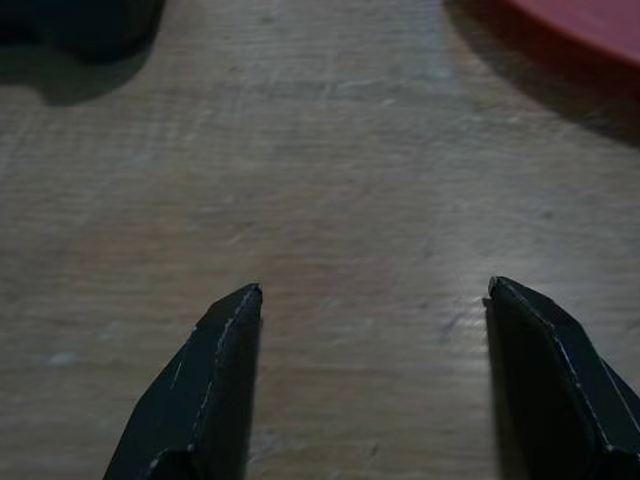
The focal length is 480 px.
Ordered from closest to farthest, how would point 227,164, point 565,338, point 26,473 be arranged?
point 565,338 < point 26,473 < point 227,164

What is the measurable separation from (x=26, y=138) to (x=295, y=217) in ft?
0.357

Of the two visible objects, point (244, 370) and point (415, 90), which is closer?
point (244, 370)

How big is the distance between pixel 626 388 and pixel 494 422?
3.6cm

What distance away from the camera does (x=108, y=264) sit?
138mm

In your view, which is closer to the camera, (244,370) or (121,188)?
(244,370)

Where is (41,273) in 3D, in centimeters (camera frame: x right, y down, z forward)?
(-7.9, 1.0, 14.0)

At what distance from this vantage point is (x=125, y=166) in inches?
6.26

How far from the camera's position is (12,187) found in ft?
0.530

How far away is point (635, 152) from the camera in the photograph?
0.434 ft

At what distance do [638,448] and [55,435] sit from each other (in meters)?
0.116

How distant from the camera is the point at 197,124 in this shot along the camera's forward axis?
165 millimetres

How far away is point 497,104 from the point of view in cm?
15.0

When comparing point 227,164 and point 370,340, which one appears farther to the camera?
point 227,164

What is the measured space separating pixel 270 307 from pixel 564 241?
0.077 meters

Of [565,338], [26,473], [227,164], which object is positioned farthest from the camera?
[227,164]

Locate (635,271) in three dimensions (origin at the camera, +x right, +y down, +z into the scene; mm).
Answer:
(78, 8, 114)

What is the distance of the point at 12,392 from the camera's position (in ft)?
0.396

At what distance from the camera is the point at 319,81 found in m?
0.167

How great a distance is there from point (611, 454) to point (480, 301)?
0.055m

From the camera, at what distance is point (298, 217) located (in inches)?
5.38

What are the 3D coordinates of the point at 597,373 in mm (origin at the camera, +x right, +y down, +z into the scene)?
(43, 21, 72)
